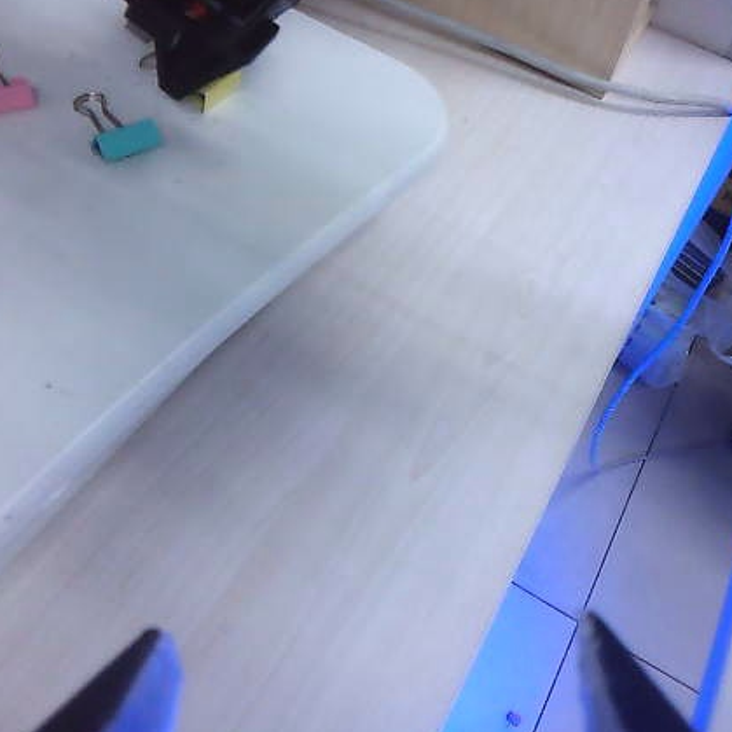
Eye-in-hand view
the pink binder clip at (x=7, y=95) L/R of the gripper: left
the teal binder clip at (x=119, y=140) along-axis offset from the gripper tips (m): 0.271
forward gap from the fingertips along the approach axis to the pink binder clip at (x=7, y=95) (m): 0.290
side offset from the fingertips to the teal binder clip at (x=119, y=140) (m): left by 0.136
